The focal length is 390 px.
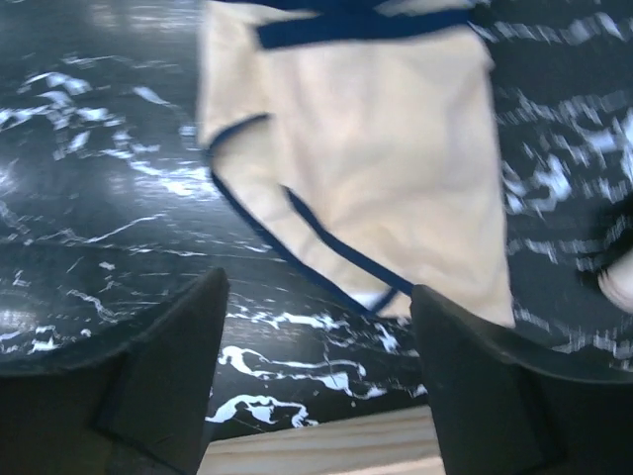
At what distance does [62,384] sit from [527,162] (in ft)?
0.86

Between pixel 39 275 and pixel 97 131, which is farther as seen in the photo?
pixel 39 275

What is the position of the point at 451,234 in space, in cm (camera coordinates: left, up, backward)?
(-8.1, 0.5, -24.0)

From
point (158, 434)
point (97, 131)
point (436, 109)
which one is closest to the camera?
point (158, 434)

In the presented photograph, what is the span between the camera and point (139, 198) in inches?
9.96

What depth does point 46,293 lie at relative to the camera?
27.0 cm

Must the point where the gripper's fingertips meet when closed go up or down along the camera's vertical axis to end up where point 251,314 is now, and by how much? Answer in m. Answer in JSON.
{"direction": "down", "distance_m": 0.031}

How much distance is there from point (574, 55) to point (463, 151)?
0.09 meters

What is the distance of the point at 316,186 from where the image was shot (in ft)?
0.78

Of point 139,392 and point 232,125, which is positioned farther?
point 232,125

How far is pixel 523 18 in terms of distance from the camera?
0.23m

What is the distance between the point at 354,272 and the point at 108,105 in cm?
18.9

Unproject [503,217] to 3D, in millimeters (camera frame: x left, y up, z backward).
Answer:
(-120, 16, -251)

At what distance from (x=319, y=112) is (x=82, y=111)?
0.498 ft

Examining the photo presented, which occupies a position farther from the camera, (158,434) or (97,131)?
(97,131)

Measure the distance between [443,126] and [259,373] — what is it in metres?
0.21

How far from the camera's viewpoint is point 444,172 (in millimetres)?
234

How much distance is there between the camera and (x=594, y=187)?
0.812 feet

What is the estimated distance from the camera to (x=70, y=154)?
0.25 m

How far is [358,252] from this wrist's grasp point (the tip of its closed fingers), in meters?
0.10

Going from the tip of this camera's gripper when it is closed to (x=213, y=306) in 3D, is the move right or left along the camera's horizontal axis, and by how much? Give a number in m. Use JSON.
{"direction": "left", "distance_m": 0.034}

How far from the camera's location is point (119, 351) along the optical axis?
8.2cm

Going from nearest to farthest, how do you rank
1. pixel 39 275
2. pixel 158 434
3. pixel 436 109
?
1. pixel 158 434
2. pixel 436 109
3. pixel 39 275

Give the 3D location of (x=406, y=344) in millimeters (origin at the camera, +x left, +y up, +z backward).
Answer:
(-61, -73, -275)

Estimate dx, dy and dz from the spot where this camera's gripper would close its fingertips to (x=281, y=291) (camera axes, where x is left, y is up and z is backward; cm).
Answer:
(2.5, -1.5, -11.7)

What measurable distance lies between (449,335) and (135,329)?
8.2cm

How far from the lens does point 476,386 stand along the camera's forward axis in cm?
8.7
